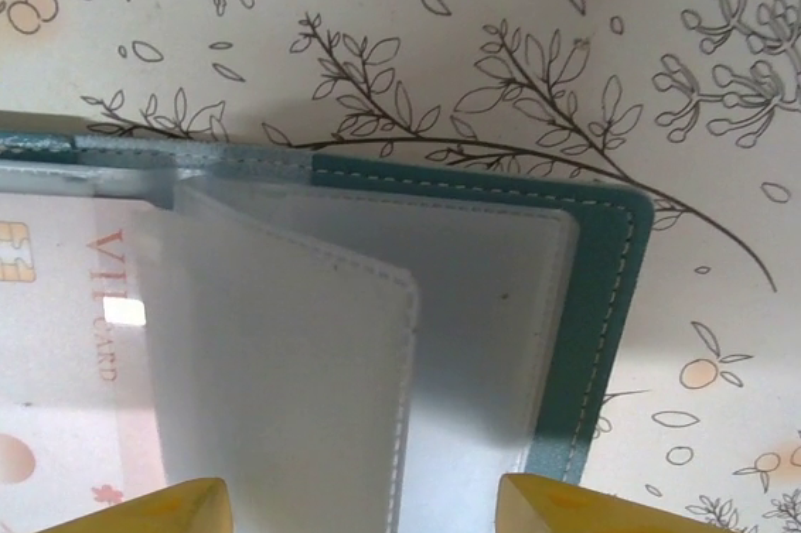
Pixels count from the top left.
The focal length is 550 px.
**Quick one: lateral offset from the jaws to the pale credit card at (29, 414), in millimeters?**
68 left

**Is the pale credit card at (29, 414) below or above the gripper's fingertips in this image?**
above

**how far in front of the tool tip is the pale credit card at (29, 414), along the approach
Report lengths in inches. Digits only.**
0.8

